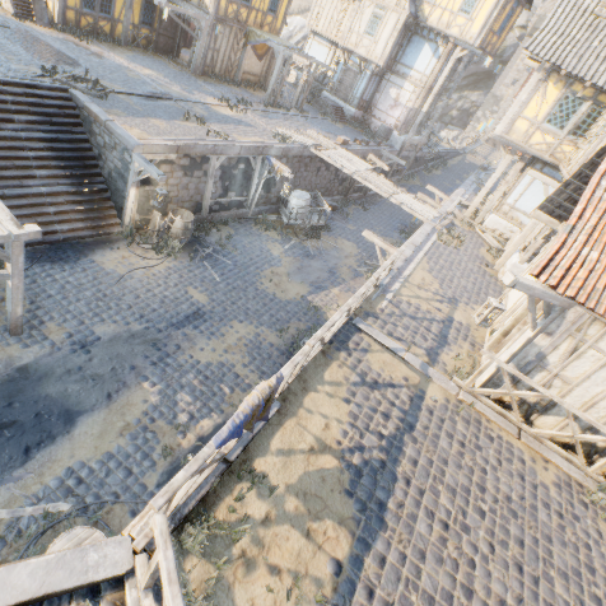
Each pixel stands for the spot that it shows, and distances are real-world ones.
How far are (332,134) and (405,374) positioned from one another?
64.5 ft

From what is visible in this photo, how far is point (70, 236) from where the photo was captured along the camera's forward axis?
1275 cm

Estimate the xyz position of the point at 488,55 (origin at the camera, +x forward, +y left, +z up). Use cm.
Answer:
(2662, -1150, 1557)

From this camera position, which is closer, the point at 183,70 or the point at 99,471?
the point at 99,471

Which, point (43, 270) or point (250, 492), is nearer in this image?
point (250, 492)

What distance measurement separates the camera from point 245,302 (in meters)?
14.2

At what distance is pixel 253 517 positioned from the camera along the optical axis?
210 inches

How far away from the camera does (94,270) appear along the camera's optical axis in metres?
12.3

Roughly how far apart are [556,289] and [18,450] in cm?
1092

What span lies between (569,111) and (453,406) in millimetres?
15182

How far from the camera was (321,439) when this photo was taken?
6.81 metres

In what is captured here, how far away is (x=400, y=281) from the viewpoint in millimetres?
12572

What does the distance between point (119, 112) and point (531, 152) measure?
17.0 meters

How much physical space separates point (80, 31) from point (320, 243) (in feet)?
52.2

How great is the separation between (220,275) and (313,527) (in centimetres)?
1061

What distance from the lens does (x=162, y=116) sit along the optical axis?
1557cm

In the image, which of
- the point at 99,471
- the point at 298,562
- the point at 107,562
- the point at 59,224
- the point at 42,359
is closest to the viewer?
the point at 107,562

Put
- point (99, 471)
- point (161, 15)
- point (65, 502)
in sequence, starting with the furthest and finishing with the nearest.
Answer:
point (161, 15)
point (99, 471)
point (65, 502)

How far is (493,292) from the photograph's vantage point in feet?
50.2

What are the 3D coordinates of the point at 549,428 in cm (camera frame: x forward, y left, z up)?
(935, -533, -274)

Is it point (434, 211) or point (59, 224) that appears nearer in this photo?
point (59, 224)

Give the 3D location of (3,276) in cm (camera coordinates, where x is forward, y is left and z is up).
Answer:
(823, 643, 56)

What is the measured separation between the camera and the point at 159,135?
45.9ft
